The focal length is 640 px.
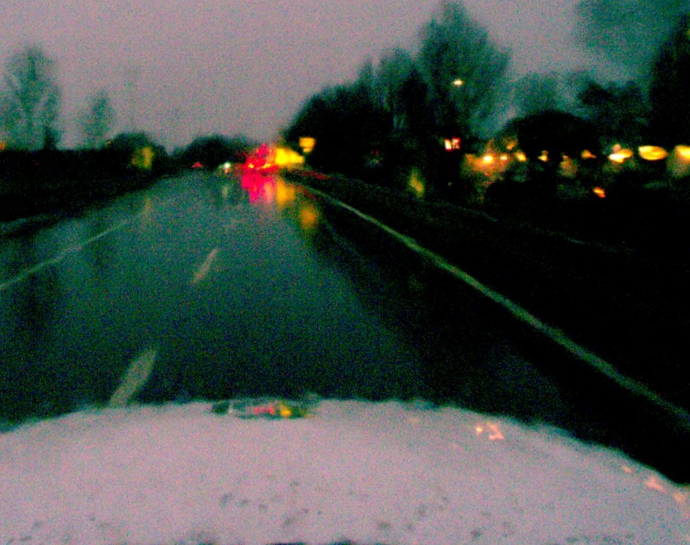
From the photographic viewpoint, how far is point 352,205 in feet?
65.6

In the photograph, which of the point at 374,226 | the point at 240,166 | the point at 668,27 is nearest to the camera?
the point at 668,27

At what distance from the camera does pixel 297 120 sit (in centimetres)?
4713

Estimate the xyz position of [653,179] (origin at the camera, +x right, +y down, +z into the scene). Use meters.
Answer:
(4.96, -1.57, 11.22)

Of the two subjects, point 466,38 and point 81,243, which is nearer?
point 81,243

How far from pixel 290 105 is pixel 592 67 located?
1482 inches

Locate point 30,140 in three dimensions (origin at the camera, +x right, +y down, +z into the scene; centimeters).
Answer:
(-1544, -626, 2932)

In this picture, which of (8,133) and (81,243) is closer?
(81,243)

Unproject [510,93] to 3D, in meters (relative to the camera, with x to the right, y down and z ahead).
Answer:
(5.61, -6.15, 22.44)

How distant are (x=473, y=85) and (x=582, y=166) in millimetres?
9508

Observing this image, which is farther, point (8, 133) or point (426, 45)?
point (8, 133)

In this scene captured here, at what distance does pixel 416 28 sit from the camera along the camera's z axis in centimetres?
2211

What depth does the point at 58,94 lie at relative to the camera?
2936cm

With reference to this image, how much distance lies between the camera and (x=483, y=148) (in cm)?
2269

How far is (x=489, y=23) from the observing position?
21808 mm

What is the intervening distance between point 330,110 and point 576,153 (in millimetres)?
32110

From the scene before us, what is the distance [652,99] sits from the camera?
1087 cm

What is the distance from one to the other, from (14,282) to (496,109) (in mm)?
18275

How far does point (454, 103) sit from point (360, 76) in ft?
42.2

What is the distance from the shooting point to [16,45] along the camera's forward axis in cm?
2755

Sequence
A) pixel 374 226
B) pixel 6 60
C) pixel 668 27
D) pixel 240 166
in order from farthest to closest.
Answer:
pixel 240 166
pixel 6 60
pixel 374 226
pixel 668 27

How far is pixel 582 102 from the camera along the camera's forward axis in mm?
11183

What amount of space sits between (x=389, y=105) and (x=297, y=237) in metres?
18.8
